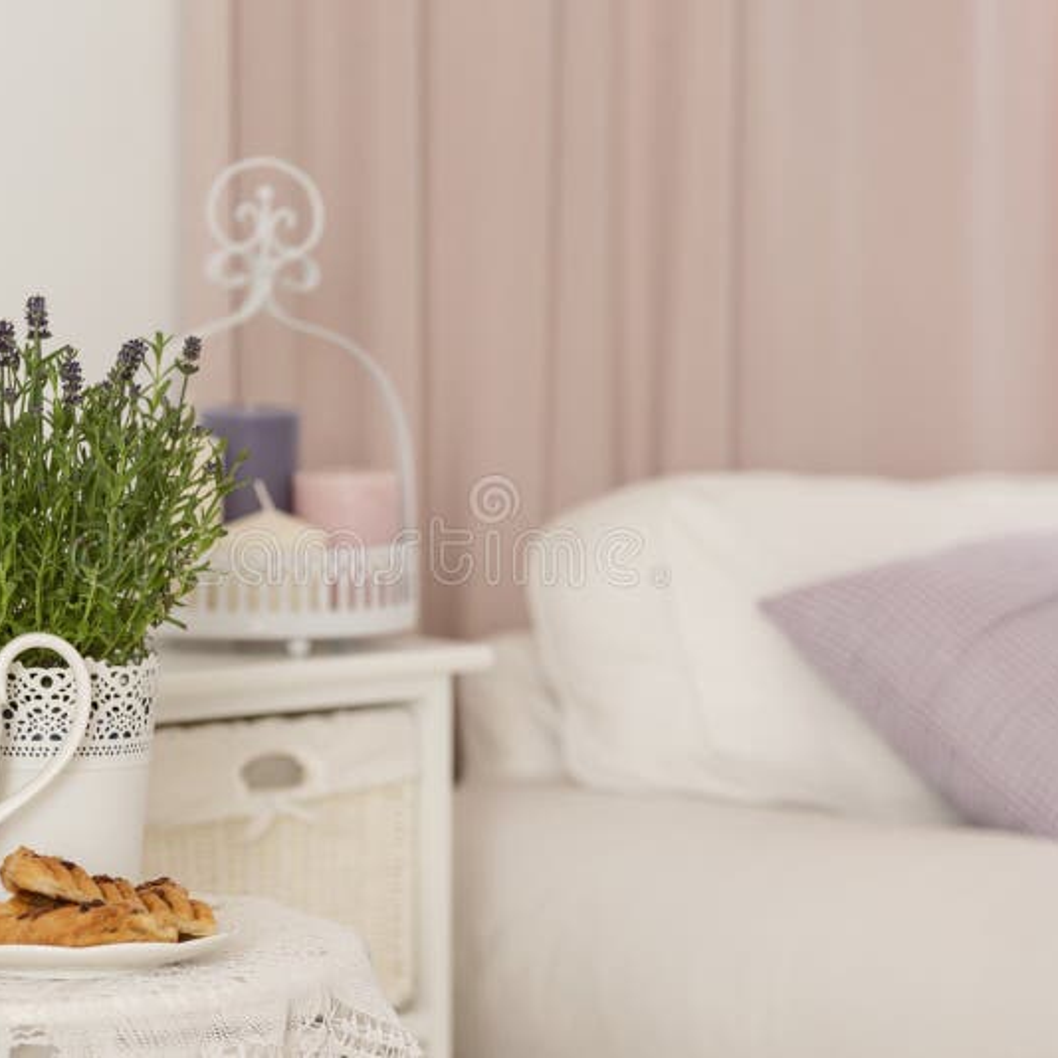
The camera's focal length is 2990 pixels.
**Question:** How long is the white ceramic pot at (86, 783), as best you can tell in m? Digits only.
**Answer:** 0.16

**Question:** teleop here, will the white metal candle stand at (304, 573) fit between the pads at 0.1 m open?
**Answer:** No

**Question:** Tell me how long the white metal candle stand at (304, 573) is, end to end. Answer in m. Digits only.
**Answer:** 0.41

**Question:** Which is closest to the camera between the white metal candle stand at (304, 573) and the pastry at (80, 908)?
**Answer:** pastry

